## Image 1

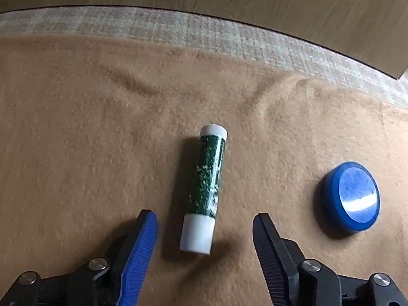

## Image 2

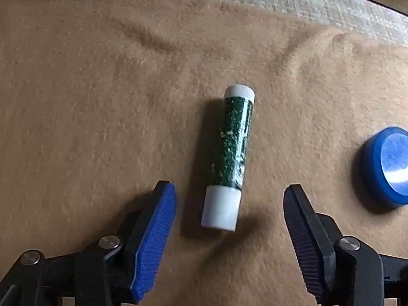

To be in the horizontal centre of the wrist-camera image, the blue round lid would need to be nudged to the left.
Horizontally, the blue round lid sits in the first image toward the right.
